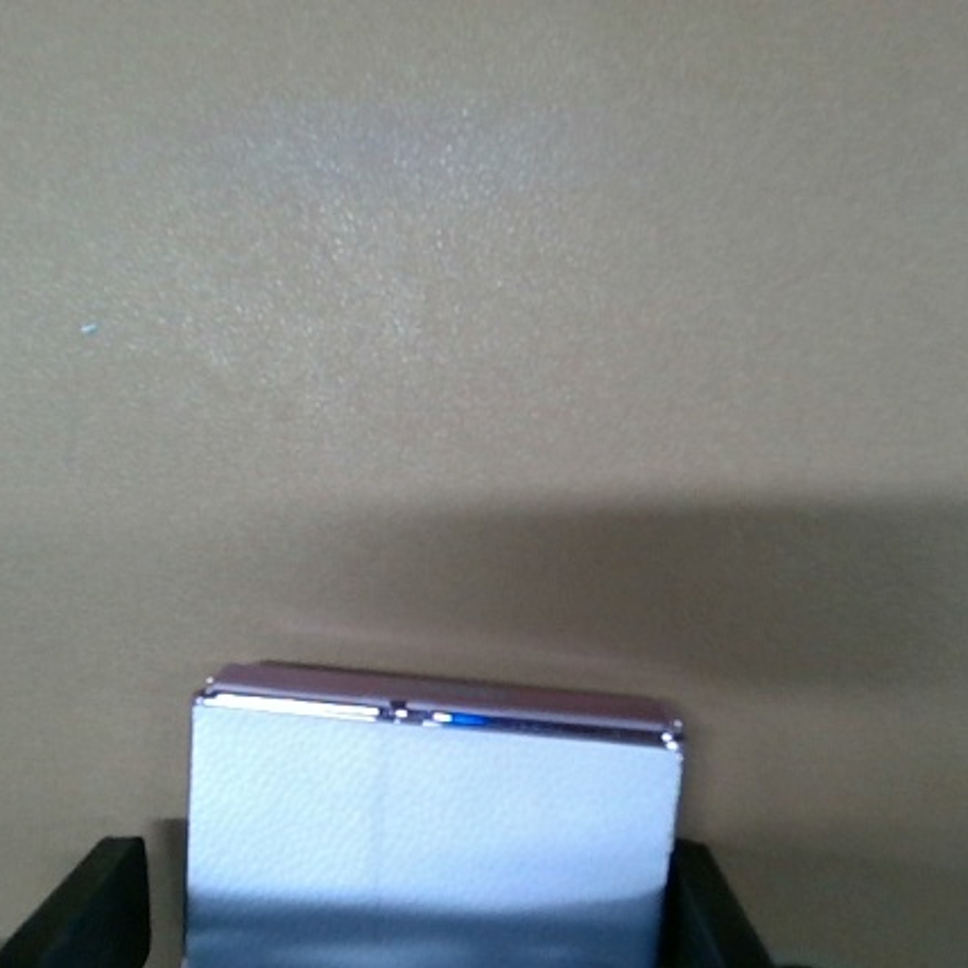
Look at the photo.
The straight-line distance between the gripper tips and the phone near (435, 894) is 1.5 inches.
